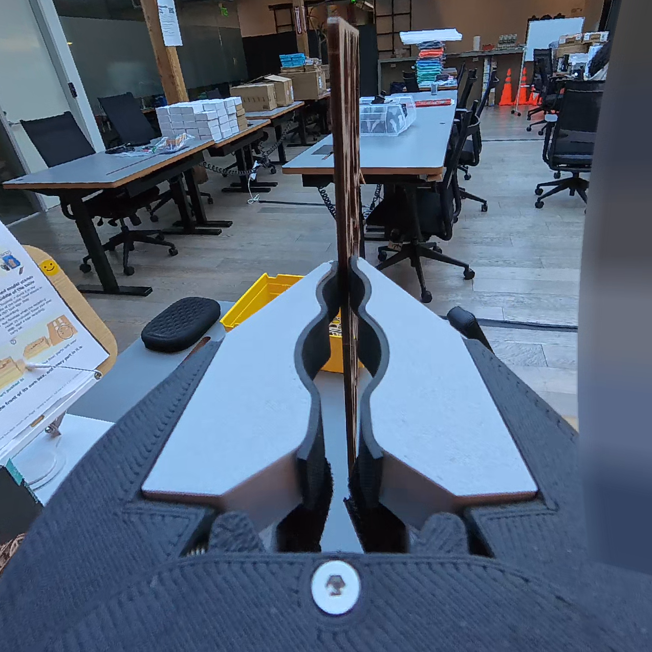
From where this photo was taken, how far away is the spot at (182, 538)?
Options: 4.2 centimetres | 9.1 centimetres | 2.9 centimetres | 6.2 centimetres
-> 6.2 centimetres
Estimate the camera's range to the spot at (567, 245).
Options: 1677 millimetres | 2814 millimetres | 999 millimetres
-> 2814 millimetres
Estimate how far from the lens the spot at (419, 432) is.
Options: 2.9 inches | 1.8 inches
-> 2.9 inches
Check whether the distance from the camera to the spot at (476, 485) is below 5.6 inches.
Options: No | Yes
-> Yes
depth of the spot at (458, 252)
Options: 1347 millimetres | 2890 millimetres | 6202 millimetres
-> 2890 millimetres
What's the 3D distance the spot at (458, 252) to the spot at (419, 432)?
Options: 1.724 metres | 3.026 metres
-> 3.026 metres
